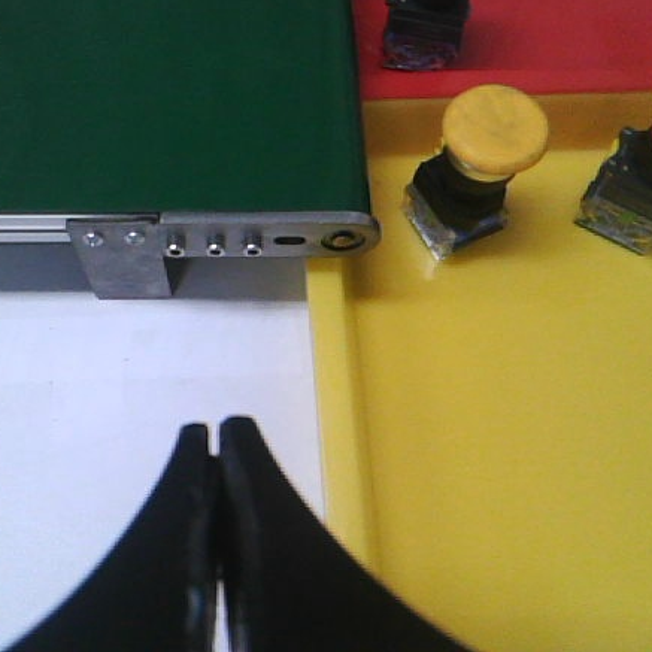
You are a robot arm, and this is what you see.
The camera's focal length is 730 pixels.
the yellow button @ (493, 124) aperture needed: 3.8 cm.
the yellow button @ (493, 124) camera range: 27.2 cm.
